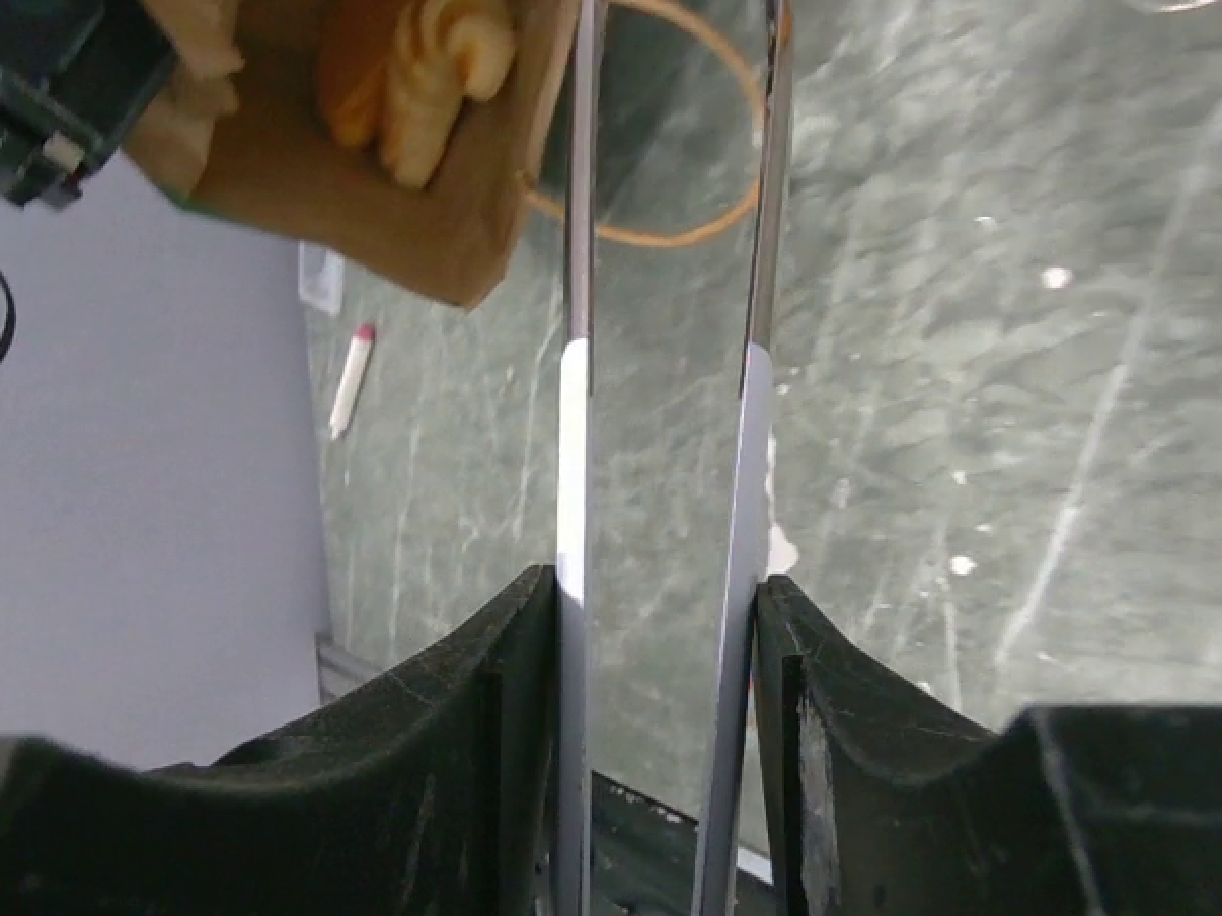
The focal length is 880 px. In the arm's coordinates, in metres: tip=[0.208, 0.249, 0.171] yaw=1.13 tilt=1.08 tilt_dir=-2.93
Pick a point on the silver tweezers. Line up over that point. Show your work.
Silver tweezers: at (730, 765)
Where the gripper would land: (1092, 510)
Gap right in the image ≈ 0.023 m (measured in the arm's xy plane; from this camera angle, the point appears left of the landing spot)
Gap up in the image ≈ -0.021 m
Image right, in the arm's axes = (cos(yaw), sin(yaw)) = (cos(1.13), sin(1.13)) = (0.427, 0.904)
Image up, in the arm's axes = (-sin(yaw), cos(yaw)) = (-0.904, 0.427)
Move = gap right · image right + gap up · image up = 0.023 · (0.427, 0.904) + (-0.021) · (-0.904, 0.427) = (0.029, 0.012) m
Goal = tip + move = (0.208, 0.249) + (0.029, 0.012) = (0.237, 0.261) m
Distance to move = √(0.029² + 0.012²) = 0.031 m
Lined up to begin with (within 0.02 m)? 0.031 ≥ 0.02, so no
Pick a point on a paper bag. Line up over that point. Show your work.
Paper bag: at (252, 167)
Where the gripper would land: (1092, 510)
Gap right in the image ≈ -0.273 m
Gap up in the image ≈ 0.126 m
Image right, in the arm's axes = (cos(yaw), sin(yaw)) = (cos(1.13), sin(1.13)) = (0.427, 0.904)
Image up, in the arm's axes = (-sin(yaw), cos(yaw)) = (-0.904, 0.427)
Move = gap right · image right + gap up · image up = -0.273 · (0.427, 0.904) + 0.126 · (-0.904, 0.427) = (-0.230, -0.193) m
Goal = tip + move = (0.208, 0.249) + (-0.230, -0.193) = (-0.022, 0.056) m
Distance to move = √((-0.230)² + (-0.193)²) = 0.300 m
Lined up to begin with (within 0.02 m)? 0.300 ≥ 0.02, so no
